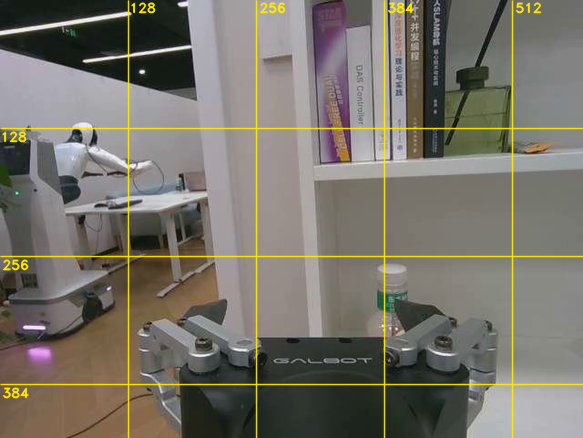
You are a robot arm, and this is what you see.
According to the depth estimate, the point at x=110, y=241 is 4218 mm from the camera.
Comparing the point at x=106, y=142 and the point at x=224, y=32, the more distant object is the point at x=106, y=142.
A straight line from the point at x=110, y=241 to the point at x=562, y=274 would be 4458 mm long.
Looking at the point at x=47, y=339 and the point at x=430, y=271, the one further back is the point at x=47, y=339.
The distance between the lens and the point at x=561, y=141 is 585 mm.
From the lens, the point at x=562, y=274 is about 629 mm away.
